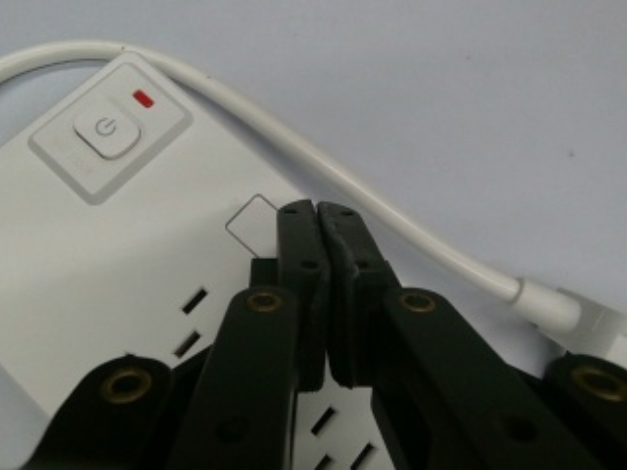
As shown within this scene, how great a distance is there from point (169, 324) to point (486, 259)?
108 millimetres

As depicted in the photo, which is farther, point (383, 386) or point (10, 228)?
point (10, 228)

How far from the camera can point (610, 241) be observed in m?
0.161

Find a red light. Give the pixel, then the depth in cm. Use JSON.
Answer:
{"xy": [142, 96], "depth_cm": 12.0}

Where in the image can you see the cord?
[361,190]

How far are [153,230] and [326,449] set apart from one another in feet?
0.233

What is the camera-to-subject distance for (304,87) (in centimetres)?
16.0

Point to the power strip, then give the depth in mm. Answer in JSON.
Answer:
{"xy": [57, 255], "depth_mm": 106}

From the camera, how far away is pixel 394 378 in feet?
0.230

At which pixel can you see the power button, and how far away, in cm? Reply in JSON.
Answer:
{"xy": [106, 128], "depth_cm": 11.5}

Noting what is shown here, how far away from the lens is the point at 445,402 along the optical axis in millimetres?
54

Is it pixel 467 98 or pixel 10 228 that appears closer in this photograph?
pixel 10 228

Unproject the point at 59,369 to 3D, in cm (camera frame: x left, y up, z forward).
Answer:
(6.1, -3.2, 9.9)

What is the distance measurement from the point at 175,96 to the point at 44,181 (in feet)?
0.143

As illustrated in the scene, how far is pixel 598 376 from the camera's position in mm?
62

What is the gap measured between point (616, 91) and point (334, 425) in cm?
17.7

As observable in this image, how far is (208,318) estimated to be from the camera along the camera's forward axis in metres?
0.107

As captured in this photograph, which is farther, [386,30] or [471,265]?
[386,30]

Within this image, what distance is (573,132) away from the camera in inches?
6.80

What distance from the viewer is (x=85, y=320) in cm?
10.2

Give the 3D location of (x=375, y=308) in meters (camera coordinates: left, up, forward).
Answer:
(-0.011, -0.013, 0.078)
